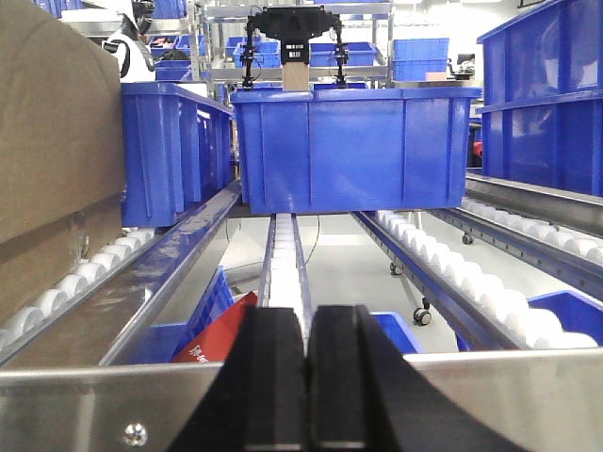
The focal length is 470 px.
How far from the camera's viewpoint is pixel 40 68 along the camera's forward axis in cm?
36.1

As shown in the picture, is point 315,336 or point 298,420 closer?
point 298,420

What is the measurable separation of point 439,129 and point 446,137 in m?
0.015

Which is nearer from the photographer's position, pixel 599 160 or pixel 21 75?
pixel 21 75

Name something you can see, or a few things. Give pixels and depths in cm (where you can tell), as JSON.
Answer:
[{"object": "roller lanes", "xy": [283, 254]}, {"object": "blue bin", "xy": [352, 147], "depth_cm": 66.1}]

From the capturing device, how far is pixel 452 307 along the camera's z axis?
14.66 inches

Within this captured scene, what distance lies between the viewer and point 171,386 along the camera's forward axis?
0.187 m

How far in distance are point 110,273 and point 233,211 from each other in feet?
0.947

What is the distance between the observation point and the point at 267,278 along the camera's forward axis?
0.382 meters

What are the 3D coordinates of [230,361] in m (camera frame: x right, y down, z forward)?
(-0.014, 0.030, 0.093)

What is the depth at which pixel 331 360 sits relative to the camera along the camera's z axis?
3.67 inches

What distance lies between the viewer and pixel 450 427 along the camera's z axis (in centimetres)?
6.9

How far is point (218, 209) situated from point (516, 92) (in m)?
0.582

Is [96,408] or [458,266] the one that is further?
[458,266]

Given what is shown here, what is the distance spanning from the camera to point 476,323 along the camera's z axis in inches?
12.84

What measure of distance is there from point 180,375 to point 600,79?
70.8 centimetres

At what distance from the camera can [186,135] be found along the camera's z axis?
621mm

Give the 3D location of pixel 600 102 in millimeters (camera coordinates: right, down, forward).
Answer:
(421, -152, 660)
